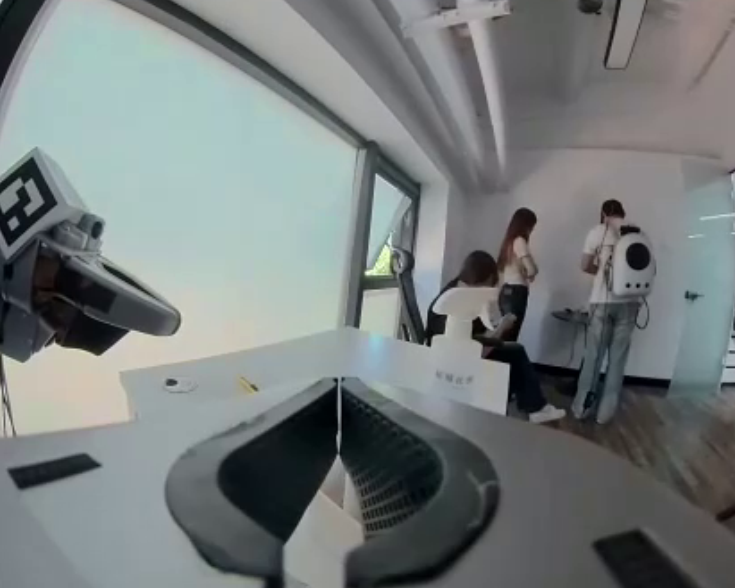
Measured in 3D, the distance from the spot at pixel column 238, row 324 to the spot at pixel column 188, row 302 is 25.4 cm.
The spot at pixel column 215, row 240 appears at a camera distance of 93.6 cm.
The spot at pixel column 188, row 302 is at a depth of 88.5 cm.
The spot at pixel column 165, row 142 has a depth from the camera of 67.9 cm.
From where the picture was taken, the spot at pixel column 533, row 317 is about 281.4 cm away.
